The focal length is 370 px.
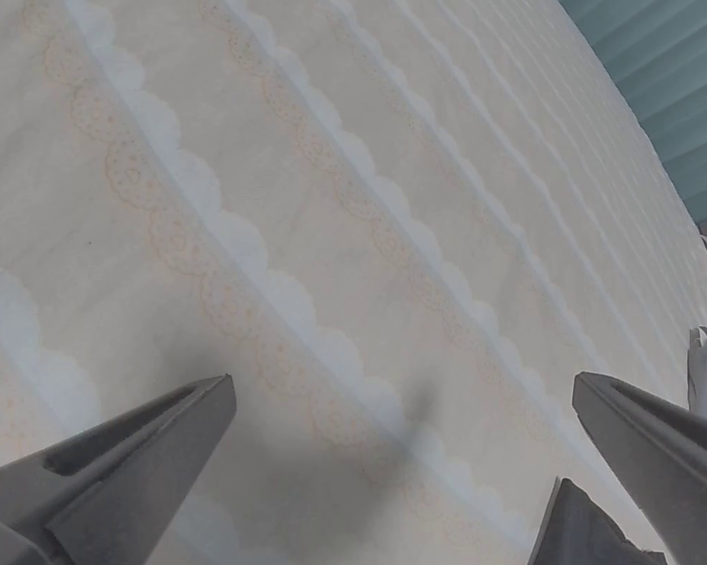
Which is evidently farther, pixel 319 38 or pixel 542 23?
pixel 542 23

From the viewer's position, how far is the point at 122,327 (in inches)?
4.29

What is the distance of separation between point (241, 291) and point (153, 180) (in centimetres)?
5.1

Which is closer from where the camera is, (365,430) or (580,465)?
(365,430)

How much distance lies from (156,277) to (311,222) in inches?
2.57

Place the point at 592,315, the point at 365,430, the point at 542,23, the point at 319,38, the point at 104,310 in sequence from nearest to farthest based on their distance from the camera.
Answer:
the point at 104,310 < the point at 365,430 < the point at 319,38 < the point at 592,315 < the point at 542,23

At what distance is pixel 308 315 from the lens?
145 millimetres

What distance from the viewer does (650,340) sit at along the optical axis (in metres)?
0.352

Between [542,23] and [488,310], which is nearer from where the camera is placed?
[488,310]

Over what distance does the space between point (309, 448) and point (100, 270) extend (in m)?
0.092

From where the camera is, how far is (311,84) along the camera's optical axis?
0.171m

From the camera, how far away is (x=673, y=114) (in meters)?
0.984

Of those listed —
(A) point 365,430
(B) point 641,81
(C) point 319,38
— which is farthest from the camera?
(B) point 641,81

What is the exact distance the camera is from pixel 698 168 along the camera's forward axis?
1.037 m

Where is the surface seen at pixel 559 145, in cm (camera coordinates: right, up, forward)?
(21.9, 14.0, 33.4)

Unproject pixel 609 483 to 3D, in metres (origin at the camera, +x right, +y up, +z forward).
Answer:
(0.188, -0.165, 0.233)

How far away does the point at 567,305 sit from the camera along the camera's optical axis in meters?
0.255

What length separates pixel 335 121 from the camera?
0.173 m

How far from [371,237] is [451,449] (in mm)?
106

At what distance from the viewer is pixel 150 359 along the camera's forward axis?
112 millimetres

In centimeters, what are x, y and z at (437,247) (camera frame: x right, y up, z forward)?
(4.4, 1.8, 19.2)

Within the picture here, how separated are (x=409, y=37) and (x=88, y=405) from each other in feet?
0.921

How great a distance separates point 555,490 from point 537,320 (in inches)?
4.31
